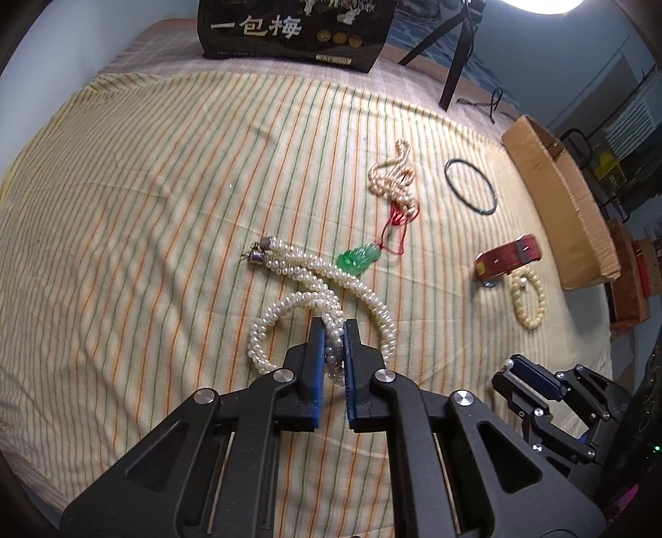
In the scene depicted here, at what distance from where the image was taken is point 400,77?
11.73 inches

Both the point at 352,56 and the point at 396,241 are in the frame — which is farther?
the point at 352,56

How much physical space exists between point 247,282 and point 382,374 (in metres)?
0.094

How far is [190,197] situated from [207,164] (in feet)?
0.101

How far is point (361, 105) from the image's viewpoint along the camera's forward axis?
0.230 m

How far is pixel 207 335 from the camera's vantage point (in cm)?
12.3

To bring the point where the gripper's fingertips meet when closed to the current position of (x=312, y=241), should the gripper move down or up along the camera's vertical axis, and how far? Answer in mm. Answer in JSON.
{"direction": "up", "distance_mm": 48}

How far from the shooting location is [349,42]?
9.08 inches

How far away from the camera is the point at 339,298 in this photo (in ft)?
0.493

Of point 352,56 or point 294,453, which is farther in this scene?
point 352,56

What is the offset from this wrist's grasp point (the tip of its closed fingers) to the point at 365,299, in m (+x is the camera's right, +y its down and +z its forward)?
(0.021, -0.012, 0.023)

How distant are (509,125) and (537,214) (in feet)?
0.810

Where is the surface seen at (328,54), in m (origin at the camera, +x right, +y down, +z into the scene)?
(-0.005, -0.262, 0.244)

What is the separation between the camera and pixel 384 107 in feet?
0.786

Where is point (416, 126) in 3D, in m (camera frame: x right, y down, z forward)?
(0.093, -0.147, 0.240)

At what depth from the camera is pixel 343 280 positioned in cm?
15.2

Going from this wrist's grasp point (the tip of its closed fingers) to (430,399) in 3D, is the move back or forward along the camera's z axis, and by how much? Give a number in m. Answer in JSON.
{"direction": "back", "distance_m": 0.064}

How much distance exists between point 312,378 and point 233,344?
6.9 cm

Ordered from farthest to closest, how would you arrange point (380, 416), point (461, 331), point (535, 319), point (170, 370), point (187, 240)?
point (535, 319) → point (461, 331) → point (187, 240) → point (170, 370) → point (380, 416)

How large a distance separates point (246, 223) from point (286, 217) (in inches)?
1.03

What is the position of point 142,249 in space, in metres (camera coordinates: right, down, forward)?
(-0.119, -0.007, 0.127)

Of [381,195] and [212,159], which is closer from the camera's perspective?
[212,159]

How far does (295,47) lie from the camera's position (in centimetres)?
23.2

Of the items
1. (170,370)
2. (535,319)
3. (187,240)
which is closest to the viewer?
(170,370)

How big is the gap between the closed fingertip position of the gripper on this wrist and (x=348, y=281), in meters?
0.034

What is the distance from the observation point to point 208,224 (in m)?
0.145

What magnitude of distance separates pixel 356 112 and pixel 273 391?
0.246 m
